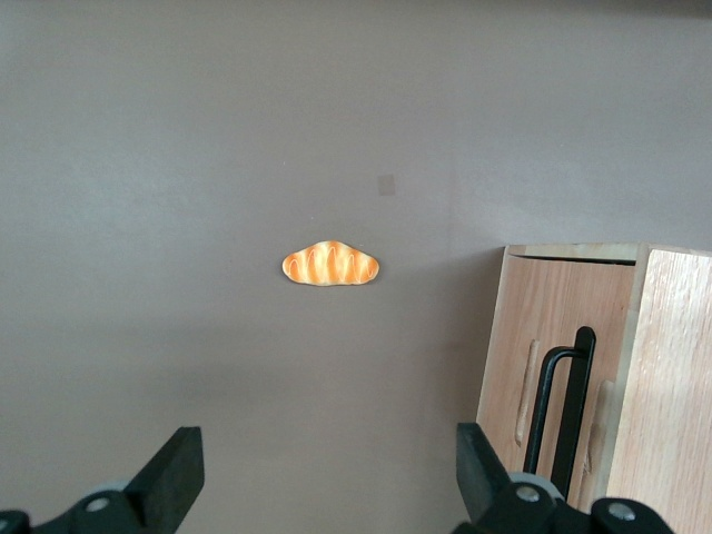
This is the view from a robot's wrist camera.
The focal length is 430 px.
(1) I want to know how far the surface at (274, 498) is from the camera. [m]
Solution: 0.658 m
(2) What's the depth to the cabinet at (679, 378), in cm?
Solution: 30.9 cm
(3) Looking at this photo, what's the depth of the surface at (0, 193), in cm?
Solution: 63.4 cm
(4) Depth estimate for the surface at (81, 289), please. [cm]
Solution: 64.1 cm
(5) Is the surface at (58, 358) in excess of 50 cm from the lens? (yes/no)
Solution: yes
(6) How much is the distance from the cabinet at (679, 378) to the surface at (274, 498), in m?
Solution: 0.569 m
